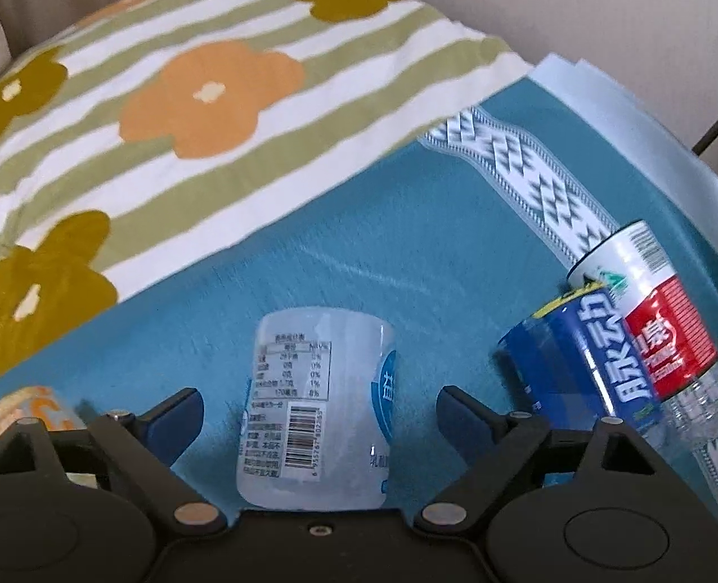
The depth of the teal mat at [385, 257] is 0.240 m.
The depth of the striped flower-print cloth at [103, 145] is 0.511 m.
The depth of the spot at [255, 216] is 0.472 m.
The depth of the spot at [155, 76] is 0.578 m.
The depth of the spot at [113, 126] is 0.528 m.
